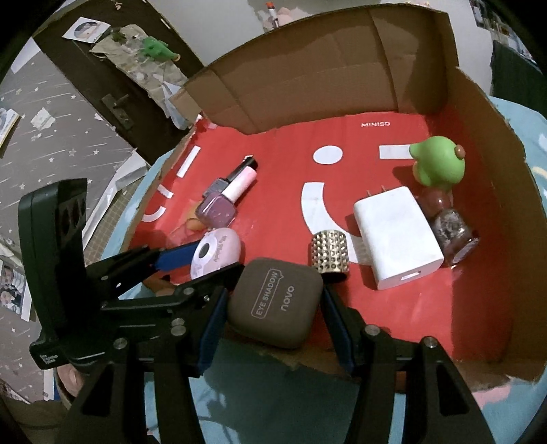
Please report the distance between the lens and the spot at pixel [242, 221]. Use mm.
211 mm.
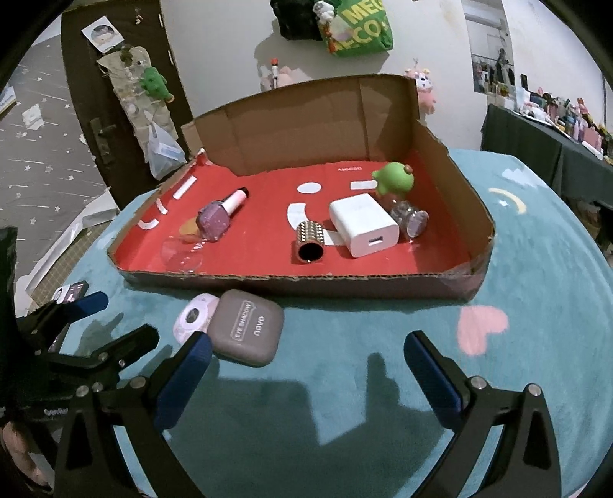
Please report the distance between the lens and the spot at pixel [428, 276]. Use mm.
121 mm.
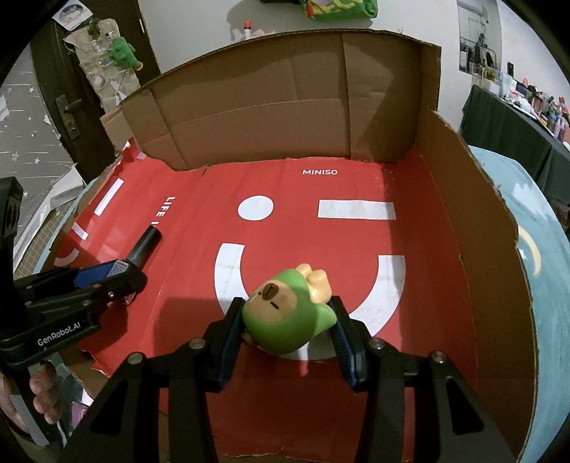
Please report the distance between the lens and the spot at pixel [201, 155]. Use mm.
243 mm.
